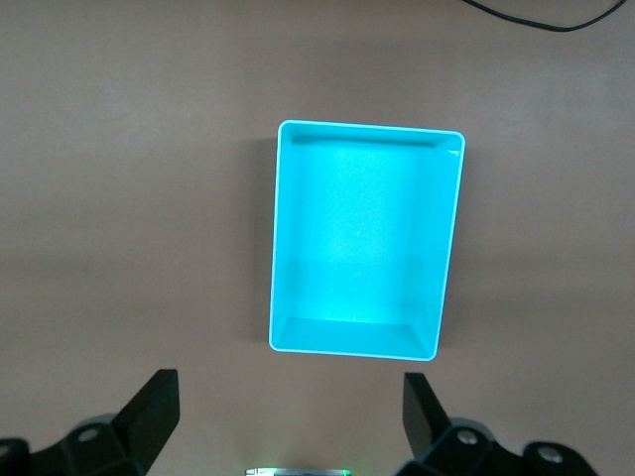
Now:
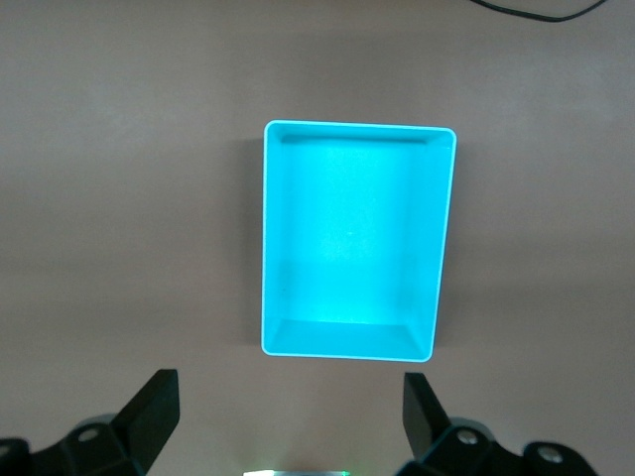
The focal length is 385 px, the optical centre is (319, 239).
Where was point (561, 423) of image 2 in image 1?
[560, 426]
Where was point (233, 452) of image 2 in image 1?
[236, 449]
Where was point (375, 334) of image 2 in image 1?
[380, 333]
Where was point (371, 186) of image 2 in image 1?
[380, 188]
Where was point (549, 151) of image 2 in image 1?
[554, 157]
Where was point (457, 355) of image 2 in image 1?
[460, 356]
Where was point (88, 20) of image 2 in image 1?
[107, 19]
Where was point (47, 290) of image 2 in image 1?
[56, 283]
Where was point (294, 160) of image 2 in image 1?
[304, 160]
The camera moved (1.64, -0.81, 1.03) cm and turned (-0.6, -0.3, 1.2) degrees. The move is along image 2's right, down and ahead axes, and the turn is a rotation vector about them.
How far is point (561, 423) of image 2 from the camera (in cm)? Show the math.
Match in image 1: (560, 426)
Lens distortion: small
With the camera's turn undone = (560, 426) rotated by (0.6, 0.3, -1.2) degrees = (565, 417)
Parallax in y = 417 - 423 = -6 px, too small to triangulate
Depth ≈ 67.1 cm
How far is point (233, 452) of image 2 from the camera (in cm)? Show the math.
Match in image 1: (236, 449)
Lens distortion: small
With the camera's turn undone = (236, 449) rotated by (0.6, 0.3, -1.2) degrees = (243, 445)
Parallax in x = 243 - 233 = 10 px
Pixels from centre = 243 - 319 = -76 px
Depth = (focal length * move right - pixels from centre * move ahead) / parallax = (385 * 1.64 - (-76) * 1.03) / 10 = (631.4 - (-78.28)) / 10 = 709.68 / 10 = 71.0 cm
